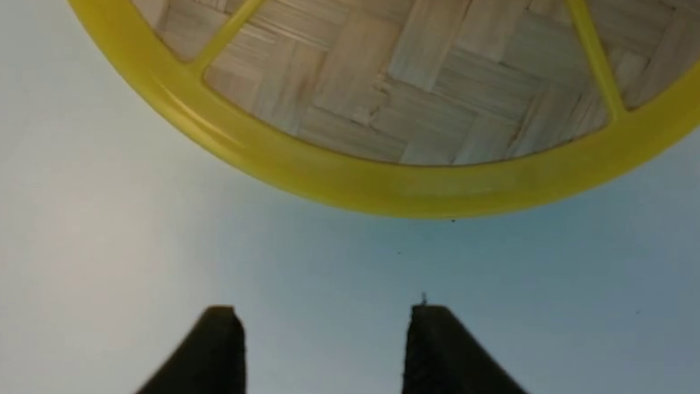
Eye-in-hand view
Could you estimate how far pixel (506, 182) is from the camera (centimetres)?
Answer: 21.9 centimetres
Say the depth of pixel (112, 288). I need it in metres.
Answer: 0.231 metres
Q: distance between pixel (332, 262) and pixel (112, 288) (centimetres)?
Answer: 6.4 centimetres
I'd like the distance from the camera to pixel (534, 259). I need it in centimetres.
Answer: 23.9 centimetres
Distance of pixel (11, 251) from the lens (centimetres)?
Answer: 22.7 centimetres
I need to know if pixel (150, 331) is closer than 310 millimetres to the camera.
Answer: yes
